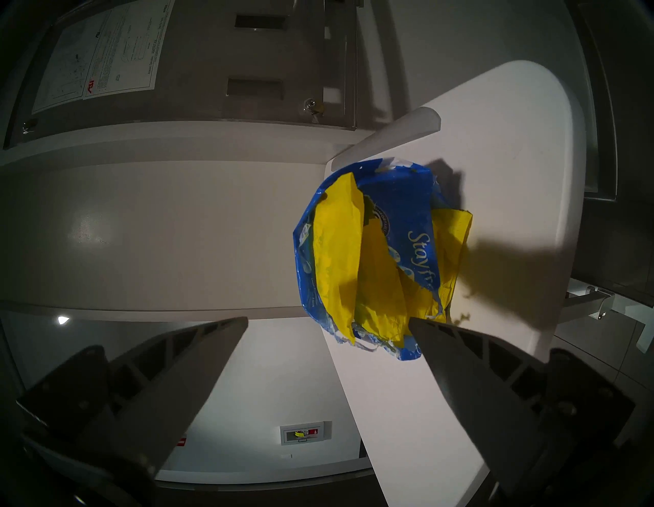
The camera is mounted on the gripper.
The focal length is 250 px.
How wide should I open the fingers to get around the bag? No need to be exact. -> about 13 cm
depth from camera for the bag
No need to be exact. -> about 18 cm
